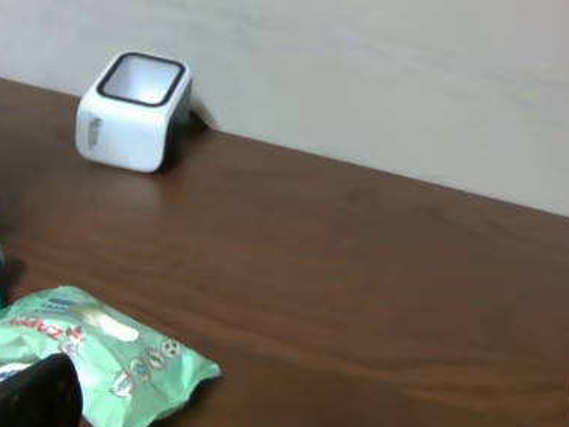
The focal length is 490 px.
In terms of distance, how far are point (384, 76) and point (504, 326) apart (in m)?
0.307

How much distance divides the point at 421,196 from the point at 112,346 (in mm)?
400

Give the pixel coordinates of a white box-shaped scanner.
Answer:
(135, 110)

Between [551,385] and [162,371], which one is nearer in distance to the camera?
[162,371]

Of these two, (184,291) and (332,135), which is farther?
(332,135)

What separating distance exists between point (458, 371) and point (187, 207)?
0.271 m

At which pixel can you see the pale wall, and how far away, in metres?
[445, 55], 0.527 metres

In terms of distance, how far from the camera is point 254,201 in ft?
1.605

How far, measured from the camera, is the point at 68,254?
0.376m

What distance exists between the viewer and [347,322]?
0.358m

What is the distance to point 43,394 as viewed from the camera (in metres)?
0.083

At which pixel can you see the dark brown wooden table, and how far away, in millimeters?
[445, 282], 420 millimeters

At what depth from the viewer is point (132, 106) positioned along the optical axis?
471 millimetres

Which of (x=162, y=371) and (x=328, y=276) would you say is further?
(x=328, y=276)

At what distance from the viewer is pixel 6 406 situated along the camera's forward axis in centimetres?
7.7

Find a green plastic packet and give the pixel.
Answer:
(82, 356)

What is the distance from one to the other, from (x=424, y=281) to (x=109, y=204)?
0.285 m

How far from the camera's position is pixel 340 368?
0.318 meters

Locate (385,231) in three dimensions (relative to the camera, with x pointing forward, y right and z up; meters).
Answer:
(0.481, 0.101, -0.018)

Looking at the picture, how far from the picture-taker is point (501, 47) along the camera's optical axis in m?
0.513

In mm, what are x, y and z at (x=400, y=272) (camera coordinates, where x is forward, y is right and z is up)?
(423, 103, -52)
